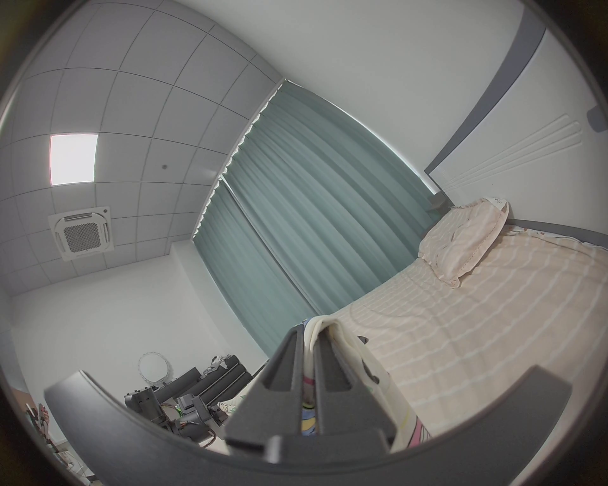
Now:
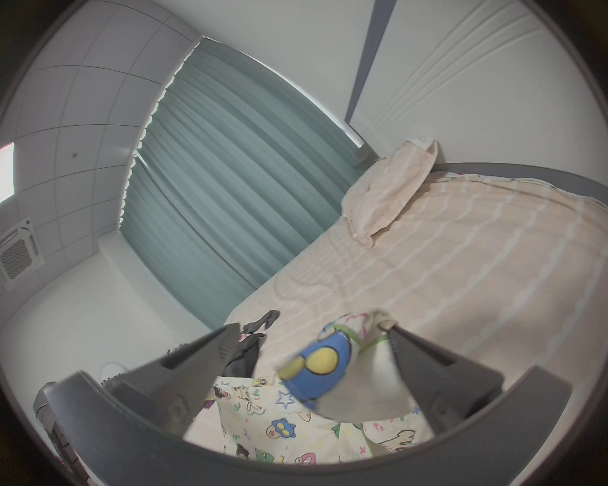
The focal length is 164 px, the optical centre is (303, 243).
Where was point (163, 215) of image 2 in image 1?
[240, 235]
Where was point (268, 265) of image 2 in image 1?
[335, 295]
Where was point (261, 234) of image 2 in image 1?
[334, 266]
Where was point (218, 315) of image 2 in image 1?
[270, 333]
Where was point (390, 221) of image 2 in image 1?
[472, 267]
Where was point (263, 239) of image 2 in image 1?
[335, 271]
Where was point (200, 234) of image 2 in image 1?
[275, 258]
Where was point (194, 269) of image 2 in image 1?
[261, 288]
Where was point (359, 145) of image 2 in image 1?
[434, 192]
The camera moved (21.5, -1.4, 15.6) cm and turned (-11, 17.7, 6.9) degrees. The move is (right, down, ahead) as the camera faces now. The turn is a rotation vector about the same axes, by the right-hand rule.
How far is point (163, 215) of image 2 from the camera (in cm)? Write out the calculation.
Match in image 1: (240, 235)
Lens distortion: too large to triangulate
Estimated depth ~ 170.7 cm
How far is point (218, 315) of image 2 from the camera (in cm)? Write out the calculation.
Match in image 1: (270, 333)
Lens distortion: too large to triangulate
Estimated depth ~ 220.3 cm
